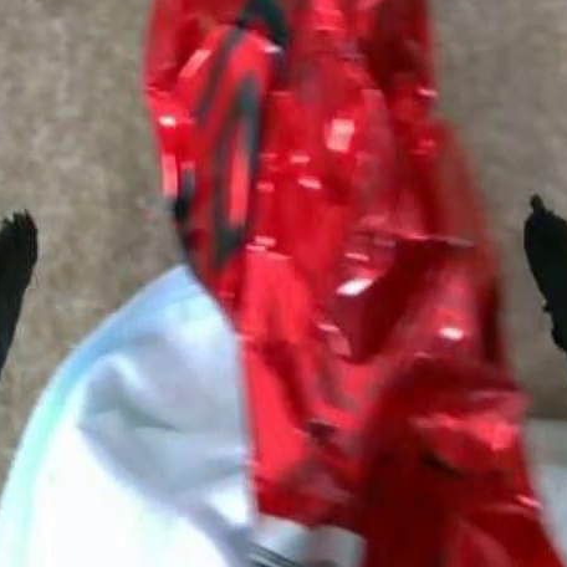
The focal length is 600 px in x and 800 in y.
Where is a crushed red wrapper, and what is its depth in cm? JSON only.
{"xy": [320, 187], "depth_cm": 8.8}
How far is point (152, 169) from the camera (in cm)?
15.7
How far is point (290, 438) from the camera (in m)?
0.085
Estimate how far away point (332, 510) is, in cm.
8.2
